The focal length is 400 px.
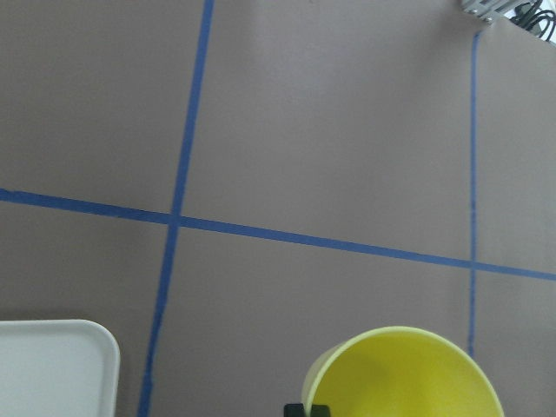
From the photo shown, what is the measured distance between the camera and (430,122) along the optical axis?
54.0 centimetres

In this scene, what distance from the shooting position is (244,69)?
43.0 cm

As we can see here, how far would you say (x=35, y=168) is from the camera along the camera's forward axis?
1.093 ft

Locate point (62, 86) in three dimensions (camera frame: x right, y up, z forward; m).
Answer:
(-0.188, 0.108, 0.351)

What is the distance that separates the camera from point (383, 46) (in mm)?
522

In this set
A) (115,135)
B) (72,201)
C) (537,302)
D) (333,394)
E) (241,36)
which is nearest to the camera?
(333,394)

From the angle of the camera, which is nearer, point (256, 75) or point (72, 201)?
point (72, 201)

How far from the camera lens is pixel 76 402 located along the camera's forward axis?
31.8cm

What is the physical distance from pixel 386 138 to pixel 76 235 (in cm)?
36.2

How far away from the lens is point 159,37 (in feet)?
1.293

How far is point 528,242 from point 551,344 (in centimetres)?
15.2

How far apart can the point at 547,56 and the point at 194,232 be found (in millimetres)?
678

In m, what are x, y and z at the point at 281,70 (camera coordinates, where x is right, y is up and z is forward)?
(0.003, 0.156, 0.449)

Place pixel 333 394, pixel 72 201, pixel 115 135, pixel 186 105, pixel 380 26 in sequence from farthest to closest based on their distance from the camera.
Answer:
pixel 380 26 → pixel 186 105 → pixel 115 135 → pixel 72 201 → pixel 333 394

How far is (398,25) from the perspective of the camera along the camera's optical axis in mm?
538

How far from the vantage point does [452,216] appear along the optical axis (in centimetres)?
53.5

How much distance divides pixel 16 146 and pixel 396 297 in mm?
413

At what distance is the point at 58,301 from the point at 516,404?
22.66 inches

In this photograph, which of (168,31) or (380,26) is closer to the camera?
(168,31)

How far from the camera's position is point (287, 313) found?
0.414 metres

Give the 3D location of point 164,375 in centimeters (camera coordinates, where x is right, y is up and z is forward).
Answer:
(-10.0, -14.5, 35.4)

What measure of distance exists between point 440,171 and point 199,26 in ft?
1.144
